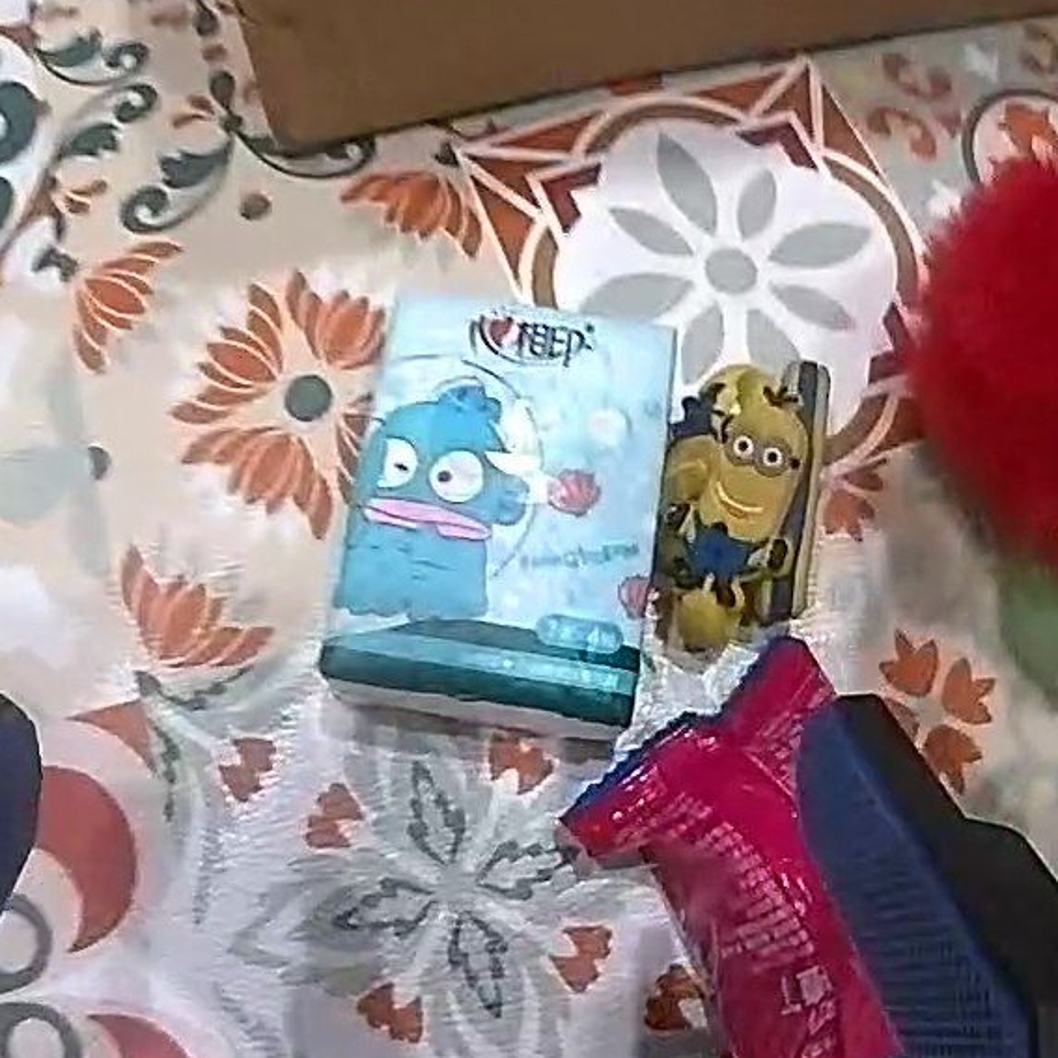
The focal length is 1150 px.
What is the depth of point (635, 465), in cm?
19.1
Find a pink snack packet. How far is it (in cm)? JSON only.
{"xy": [695, 801], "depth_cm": 17.4}
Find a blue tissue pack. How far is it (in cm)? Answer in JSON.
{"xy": [499, 532], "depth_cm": 18.7}
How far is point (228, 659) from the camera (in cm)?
20.9
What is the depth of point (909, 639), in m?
0.20
